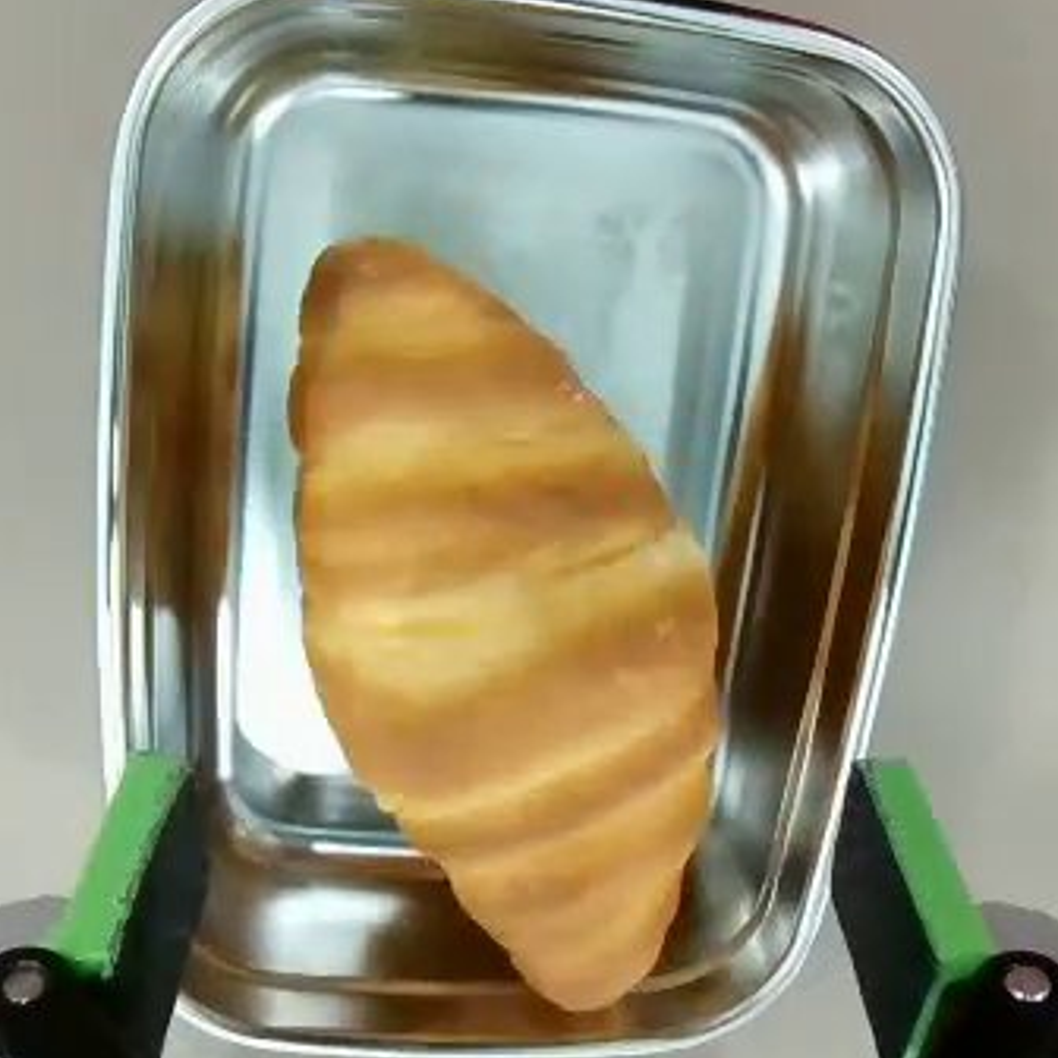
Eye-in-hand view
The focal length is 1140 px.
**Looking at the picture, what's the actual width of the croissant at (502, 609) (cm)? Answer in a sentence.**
Edge to edge, the croissant at (502, 609) spans 6.8 cm.

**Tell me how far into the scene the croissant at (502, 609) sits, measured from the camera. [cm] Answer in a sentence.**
The croissant at (502, 609) lies at roughly 17.5 cm from the camera.

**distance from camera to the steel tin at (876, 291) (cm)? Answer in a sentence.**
The distance from the camera to the steel tin at (876, 291) is 18.2 cm.

